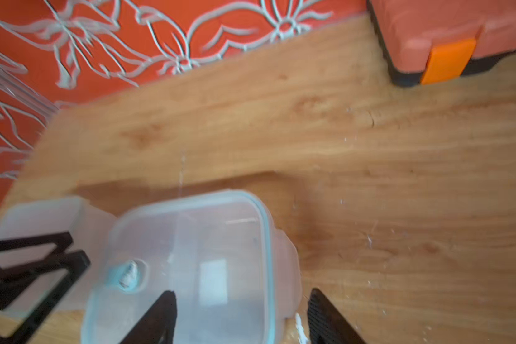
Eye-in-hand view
(1) Is the orange tool case at (442, 39) left or right of the gripper, and by how much?
A: right 7.7 inches
B: left 7.7 inches
Solution: A
(2) In the tool frame, what's the up-or-down component of the offset to the orange tool case at (442, 39) from the tool axis?
A: down 4.4 inches
B: up 4.4 inches
Solution: B
(3) How much approach distance remains between the fingertips and the orange tool case at (442, 39)?
A: 7.1 inches
B: 14.2 inches
Solution: A
